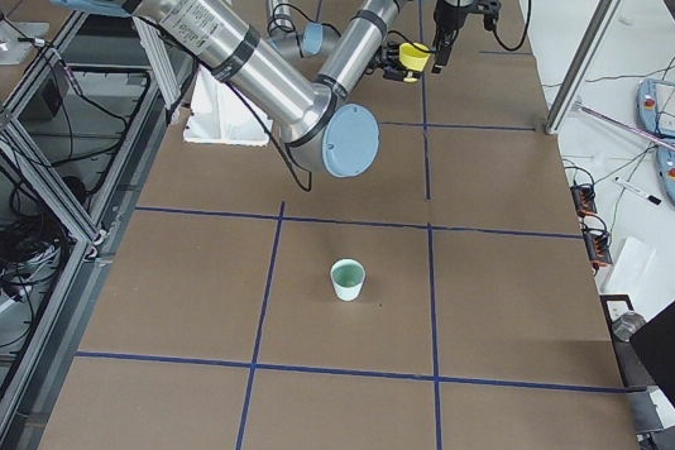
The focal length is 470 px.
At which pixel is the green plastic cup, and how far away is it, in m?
(348, 274), 1.126 m
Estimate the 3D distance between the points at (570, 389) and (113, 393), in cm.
96.8
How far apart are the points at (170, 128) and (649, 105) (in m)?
1.616
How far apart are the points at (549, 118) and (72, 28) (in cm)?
183.2
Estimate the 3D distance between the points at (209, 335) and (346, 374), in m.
0.325
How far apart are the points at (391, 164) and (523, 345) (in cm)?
61.4
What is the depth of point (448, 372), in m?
1.013
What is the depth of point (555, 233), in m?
1.225
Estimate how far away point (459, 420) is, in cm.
95.6
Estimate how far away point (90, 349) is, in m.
1.041
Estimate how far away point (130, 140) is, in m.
2.443
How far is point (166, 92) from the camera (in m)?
1.405
